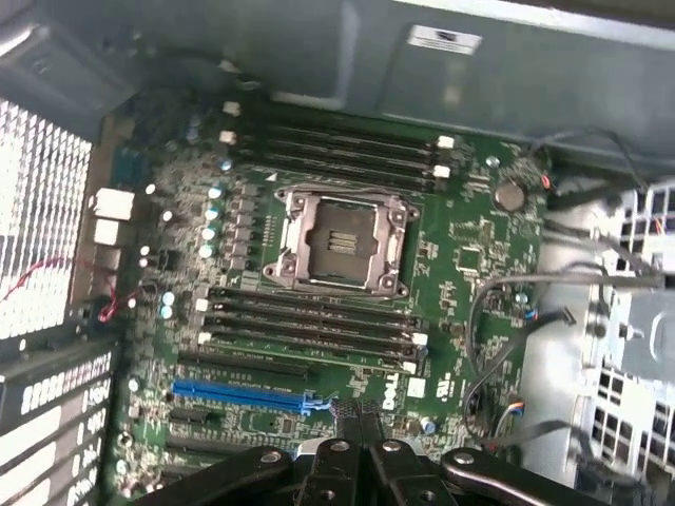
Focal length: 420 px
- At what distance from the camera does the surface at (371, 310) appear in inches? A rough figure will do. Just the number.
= 12
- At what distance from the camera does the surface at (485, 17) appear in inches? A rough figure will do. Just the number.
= 6
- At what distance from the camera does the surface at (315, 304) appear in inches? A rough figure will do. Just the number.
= 12
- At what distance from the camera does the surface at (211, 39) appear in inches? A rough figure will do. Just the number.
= 9
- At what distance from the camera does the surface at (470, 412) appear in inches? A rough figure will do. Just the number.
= 12
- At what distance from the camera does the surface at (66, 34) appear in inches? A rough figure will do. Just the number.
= 7
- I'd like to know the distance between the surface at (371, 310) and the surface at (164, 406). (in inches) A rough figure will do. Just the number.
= 6
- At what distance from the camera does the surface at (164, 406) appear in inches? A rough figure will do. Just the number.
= 12
